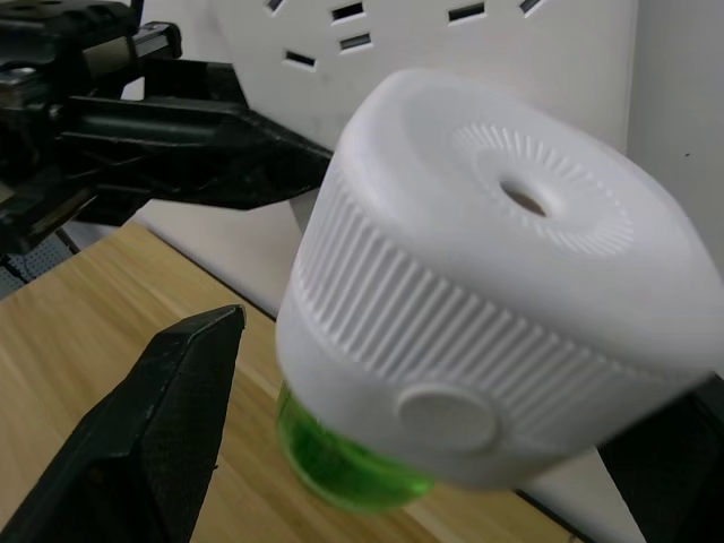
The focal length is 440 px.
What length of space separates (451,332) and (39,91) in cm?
10.9

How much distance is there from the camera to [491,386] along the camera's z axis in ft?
0.22

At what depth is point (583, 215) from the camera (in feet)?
0.23

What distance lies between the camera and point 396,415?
0.226ft

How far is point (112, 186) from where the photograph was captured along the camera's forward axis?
0.385 ft

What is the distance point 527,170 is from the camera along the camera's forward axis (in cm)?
7.4

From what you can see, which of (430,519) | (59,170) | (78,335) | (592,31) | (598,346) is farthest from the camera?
(78,335)

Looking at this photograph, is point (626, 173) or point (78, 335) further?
point (78, 335)

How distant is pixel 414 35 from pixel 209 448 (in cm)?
8.8

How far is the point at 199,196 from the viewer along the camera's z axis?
114mm

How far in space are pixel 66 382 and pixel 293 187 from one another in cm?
38.7

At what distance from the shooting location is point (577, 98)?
0.09m

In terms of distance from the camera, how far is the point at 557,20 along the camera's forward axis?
83mm

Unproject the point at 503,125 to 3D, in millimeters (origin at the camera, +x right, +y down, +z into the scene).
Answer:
(25, -25, 77)

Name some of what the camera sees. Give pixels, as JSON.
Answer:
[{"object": "green bottle", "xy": [341, 454]}, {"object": "mosquito repellent heater", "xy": [498, 260]}]

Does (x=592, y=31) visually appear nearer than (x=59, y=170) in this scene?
Yes

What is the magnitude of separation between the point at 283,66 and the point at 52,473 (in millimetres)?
84

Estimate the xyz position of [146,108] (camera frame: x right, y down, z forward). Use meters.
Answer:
(-0.053, -0.039, 0.107)
